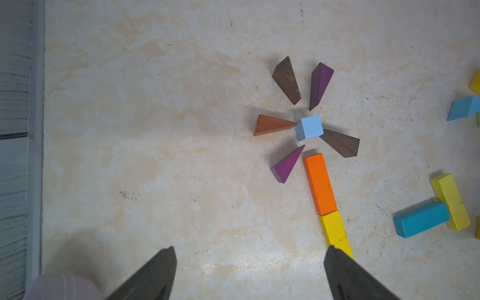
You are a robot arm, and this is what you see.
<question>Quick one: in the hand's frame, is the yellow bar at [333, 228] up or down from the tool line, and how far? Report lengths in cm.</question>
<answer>Down: 12.1 cm</answer>
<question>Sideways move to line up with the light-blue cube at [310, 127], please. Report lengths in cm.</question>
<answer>Right: 9.7 cm</answer>
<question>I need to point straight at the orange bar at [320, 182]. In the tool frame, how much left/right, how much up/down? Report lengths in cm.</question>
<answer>Right: 11.6 cm / down: 6.2 cm</answer>
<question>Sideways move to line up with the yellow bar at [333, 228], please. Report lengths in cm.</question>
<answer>Right: 13.7 cm</answer>
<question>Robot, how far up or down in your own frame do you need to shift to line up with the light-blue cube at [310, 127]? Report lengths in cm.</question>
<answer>Up: 1.5 cm</answer>
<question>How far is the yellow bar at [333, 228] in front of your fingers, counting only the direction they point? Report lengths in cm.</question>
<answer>12.7 cm</answer>
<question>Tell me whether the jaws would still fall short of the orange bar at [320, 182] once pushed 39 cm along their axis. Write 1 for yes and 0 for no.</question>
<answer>0</answer>
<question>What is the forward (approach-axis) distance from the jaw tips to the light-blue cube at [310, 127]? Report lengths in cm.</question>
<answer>18.1 cm</answer>
